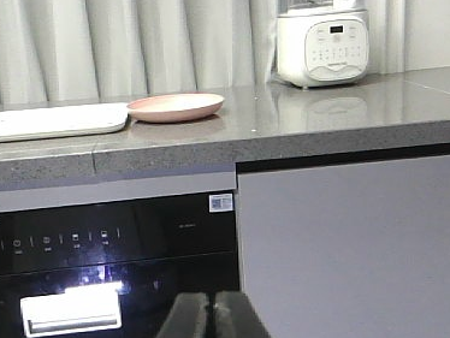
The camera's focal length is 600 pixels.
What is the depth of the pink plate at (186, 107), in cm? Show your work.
Physical size ≈ 17.4 cm
Opposite edges: (129, 111), (220, 105)
Size in pixels = √((220 - 129)² + (111 - 105)²) = 91 px
Distance from the camera = focal length · physical size / size in pixels = 600 · 17.4 / 91 = 114.7 cm
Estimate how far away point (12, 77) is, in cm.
153.5
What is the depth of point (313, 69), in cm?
135.6
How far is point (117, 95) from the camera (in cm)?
155.9
